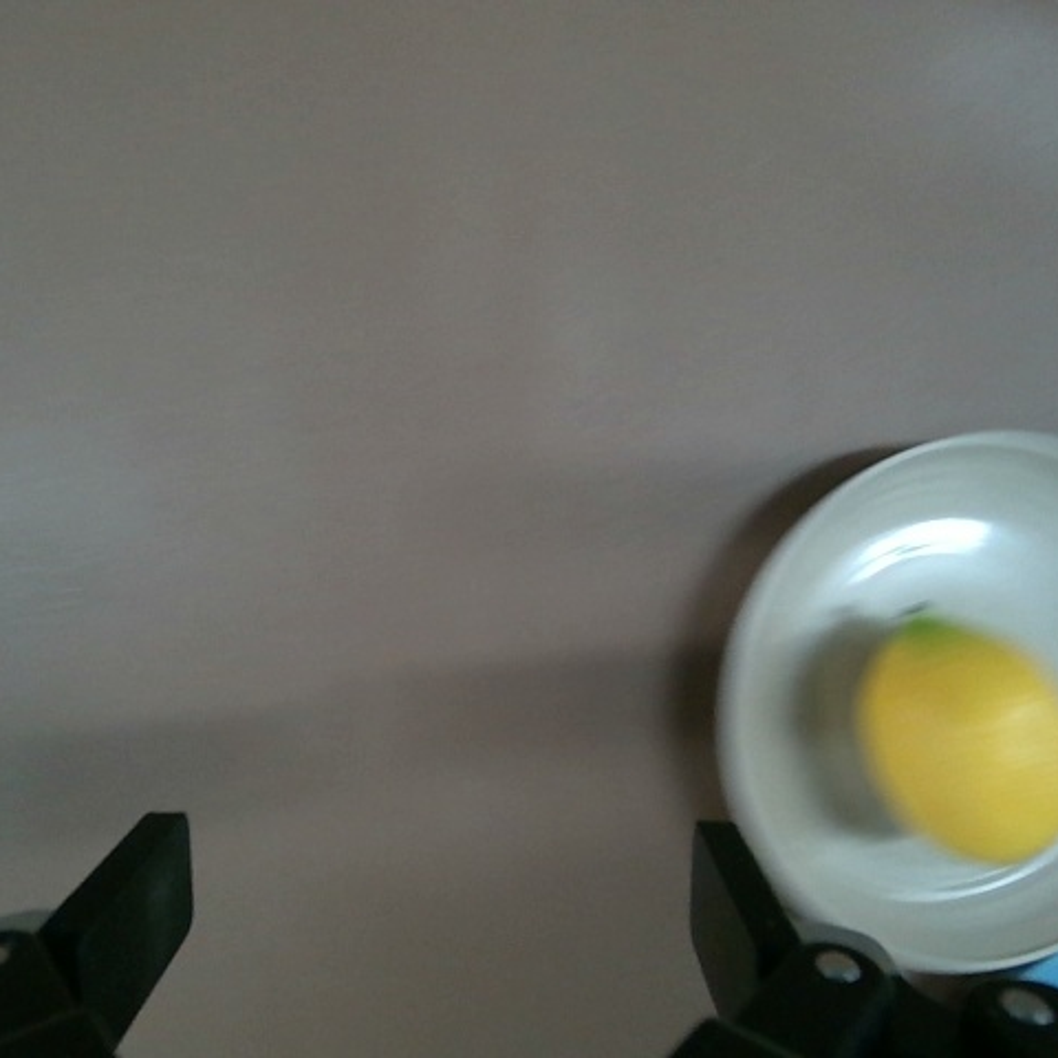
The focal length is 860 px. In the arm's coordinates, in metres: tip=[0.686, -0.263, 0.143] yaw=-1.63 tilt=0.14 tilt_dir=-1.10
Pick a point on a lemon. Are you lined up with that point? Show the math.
Lemon: at (977, 743)
Going straight down, the gripper lands at: (420, 706)
Offset right in the image ~ 0.175 m
Offset up in the image ~ -0.009 m
Image right, in the arm's axes = (cos(yaw), sin(yaw)) = (cos(-1.63), sin(-1.63)) = (-0.059, -0.998)
Image up, in the arm's axes = (-sin(yaw), cos(yaw)) = (0.998, -0.059)
Move = offset right * image right + offset up * image up = 0.175 * (-0.059, -0.998) + (-0.009) * (0.998, -0.059) = (-0.019, -0.174) m
New position = tip + move = (0.686, -0.263) + (-0.019, -0.174) = (0.667, -0.437) m
Distance to move = sqrt((-0.019)**2 + (-0.174)**2) = 0.175 m
Lined up (within 0.02 m)? 0.175 >= 0.02, so no
